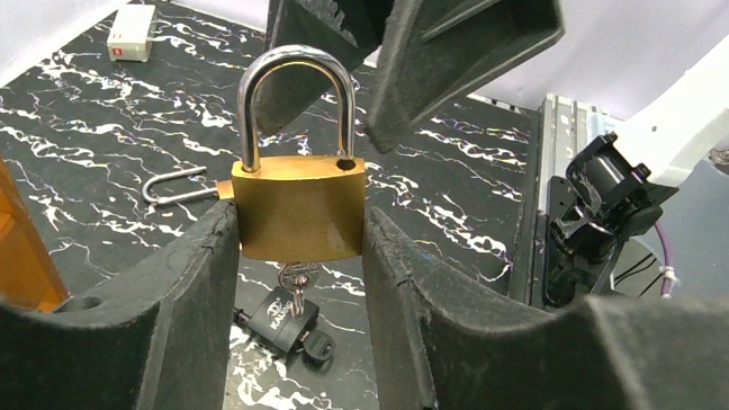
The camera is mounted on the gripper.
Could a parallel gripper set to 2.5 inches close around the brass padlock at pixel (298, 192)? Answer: yep
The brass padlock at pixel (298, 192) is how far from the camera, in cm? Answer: about 13.0 centimeters
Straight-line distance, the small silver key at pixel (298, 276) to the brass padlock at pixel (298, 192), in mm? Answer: about 43 millimeters
